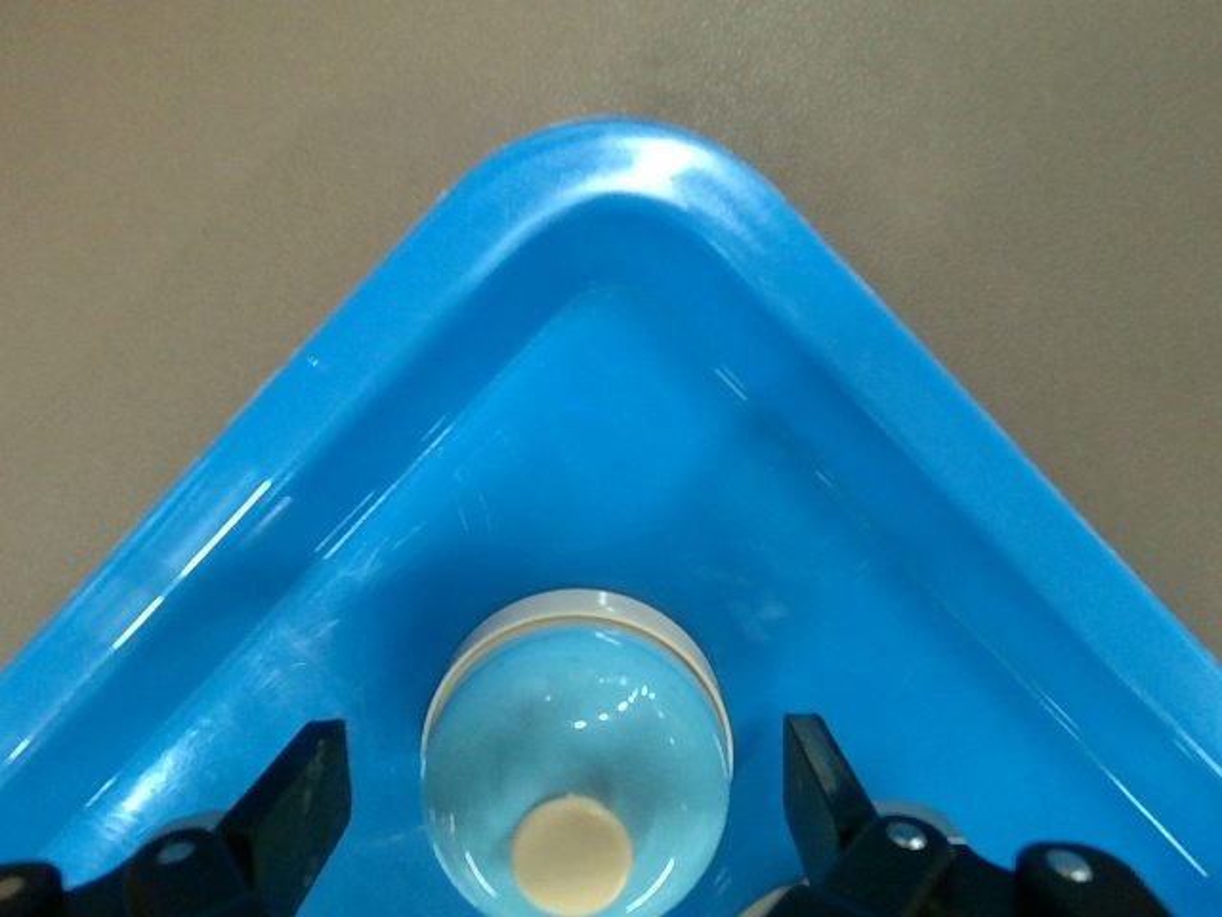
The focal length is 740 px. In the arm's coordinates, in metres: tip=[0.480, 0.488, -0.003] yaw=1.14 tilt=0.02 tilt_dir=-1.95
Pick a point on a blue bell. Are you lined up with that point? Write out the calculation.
Blue bell: pixel (575, 772)
Going straight down, the gripper lands at: (567, 730)
Offset right in the picture ≈ 0.005 m
Offset up in the picture ≈ 0.015 m (measured parallel to the ground, though from here the point appears below the landing spot)
Picture right, in the arm's axes = (cos(yaw), sin(yaw)) = (cos(1.14), sin(1.14)) = (0.418, 0.909)
Picture up, in the arm's axes = (-sin(yaw), cos(yaw)) = (-0.909, 0.418)
Move = offset right × picture right + offset up × picture up = 0.005 × (0.418, 0.909) + 0.015 × (-0.909, 0.418) = (-0.012, 0.011) m
New position = tip + move = (0.480, 0.488) + (-0.012, 0.011) = (0.468, 0.499) m
Length of the move = √((-0.012)² + 0.011²) = 0.016 m
Lined up (within 0.02 m)? 0.016 < 0.02, so yes
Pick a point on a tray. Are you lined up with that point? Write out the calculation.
Tray: pixel (631, 180)
Going straight down, the gripper lands at: (567, 730)
Offset right in the picture ≈ 0.015 m
Offset up in the picture ≈ 0.109 m
Picture right, in the arm's axes = (cos(yaw), sin(yaw)) = (cos(1.14), sin(1.14)) = (0.418, 0.909)
Picture up, in the arm's axes = (-sin(yaw), cos(yaw)) = (-0.909, 0.418)
Move = offset right × picture right + offset up × picture up = 0.015 × (0.418, 0.909) + 0.109 × (-0.909, 0.418) = (-0.093, 0.059) m
New position = tip + move = (0.480, 0.488) + (-0.093, 0.059) = (0.387, 0.547) m
Length of the move = √((-0.093)² + 0.059²) = 0.110 m
Lined up (within 0.02 m)? 0.110 ≥ 0.02, so no
